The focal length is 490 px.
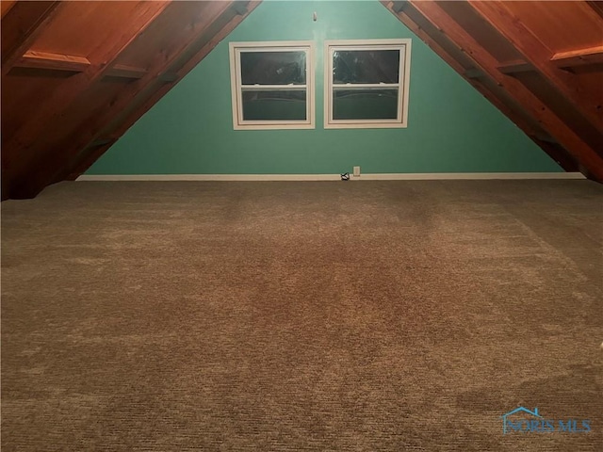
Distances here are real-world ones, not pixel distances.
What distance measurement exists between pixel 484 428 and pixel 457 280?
1201 mm

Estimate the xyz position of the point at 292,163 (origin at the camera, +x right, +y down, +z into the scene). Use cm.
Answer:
(-10, -69, 539)

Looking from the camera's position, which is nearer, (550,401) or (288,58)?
(550,401)

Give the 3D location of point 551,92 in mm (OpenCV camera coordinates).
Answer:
(1940, -1034, 3775)

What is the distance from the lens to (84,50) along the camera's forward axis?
124 inches

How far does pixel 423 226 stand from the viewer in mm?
3576

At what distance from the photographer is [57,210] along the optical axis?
4113 mm

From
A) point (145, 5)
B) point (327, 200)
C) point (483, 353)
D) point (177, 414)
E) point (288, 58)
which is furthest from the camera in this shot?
point (288, 58)

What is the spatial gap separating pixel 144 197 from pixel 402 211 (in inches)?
94.8

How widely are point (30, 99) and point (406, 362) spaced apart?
9.72 ft

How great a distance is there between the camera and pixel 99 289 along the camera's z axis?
2.54 m

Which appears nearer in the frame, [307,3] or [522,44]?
[522,44]

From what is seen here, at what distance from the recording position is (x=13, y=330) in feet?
6.88

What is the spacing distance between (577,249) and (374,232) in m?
1.28

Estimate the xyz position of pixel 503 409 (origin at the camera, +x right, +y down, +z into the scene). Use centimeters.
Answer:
(66, 60, 159)

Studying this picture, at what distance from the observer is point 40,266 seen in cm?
283

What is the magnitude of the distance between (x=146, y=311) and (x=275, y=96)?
15.3 ft

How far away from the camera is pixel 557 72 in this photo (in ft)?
10.7

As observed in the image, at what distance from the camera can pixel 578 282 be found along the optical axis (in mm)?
2549

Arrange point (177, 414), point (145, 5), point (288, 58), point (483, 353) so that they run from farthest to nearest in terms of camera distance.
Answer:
1. point (288, 58)
2. point (145, 5)
3. point (483, 353)
4. point (177, 414)

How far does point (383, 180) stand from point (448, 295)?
9.92ft

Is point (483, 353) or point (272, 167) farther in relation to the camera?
point (272, 167)

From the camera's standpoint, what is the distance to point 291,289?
253 centimetres
